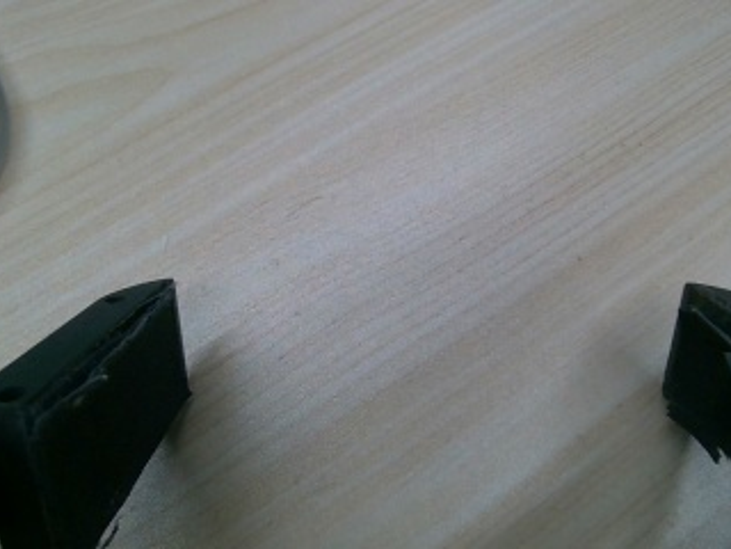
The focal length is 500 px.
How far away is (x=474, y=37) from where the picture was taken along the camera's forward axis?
0.459ft

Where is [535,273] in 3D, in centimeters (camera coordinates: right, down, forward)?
(3.7, 0.0, 10.7)

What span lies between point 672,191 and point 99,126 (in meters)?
0.144

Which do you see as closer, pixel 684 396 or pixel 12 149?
pixel 684 396

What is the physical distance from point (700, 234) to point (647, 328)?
0.093 feet

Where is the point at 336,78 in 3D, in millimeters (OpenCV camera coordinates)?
(-8, -53, 134)

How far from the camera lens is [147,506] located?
0.297 ft

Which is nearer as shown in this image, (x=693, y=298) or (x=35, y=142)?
(x=693, y=298)

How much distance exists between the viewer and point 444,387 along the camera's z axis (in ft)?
0.320

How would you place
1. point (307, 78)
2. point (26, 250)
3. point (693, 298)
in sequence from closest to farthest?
1. point (693, 298)
2. point (26, 250)
3. point (307, 78)

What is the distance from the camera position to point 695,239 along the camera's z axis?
11.0cm

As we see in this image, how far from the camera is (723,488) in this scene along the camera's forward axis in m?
0.087

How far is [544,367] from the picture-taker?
98 mm

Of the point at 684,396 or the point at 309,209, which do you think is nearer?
the point at 684,396

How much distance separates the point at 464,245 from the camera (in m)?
0.111

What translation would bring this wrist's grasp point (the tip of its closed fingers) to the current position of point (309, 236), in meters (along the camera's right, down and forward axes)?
(-0.025, -0.016, 0.000)

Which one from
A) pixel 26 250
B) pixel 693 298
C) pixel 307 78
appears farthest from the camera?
pixel 307 78

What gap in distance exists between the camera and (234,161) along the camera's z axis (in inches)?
4.86

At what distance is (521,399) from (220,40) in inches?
4.93

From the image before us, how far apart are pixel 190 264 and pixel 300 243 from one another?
0.025m

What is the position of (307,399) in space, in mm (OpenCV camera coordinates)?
(-11, 24, 98)

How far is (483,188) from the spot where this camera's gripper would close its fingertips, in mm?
32

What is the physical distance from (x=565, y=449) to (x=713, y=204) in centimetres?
7.0

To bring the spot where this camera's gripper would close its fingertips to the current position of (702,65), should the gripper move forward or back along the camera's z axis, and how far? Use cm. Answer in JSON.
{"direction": "forward", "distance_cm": 2.0}

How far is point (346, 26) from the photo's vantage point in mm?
143

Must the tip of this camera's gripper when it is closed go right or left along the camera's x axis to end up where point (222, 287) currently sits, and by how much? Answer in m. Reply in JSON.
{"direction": "left", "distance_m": 0.044}

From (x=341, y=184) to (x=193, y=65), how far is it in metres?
0.059
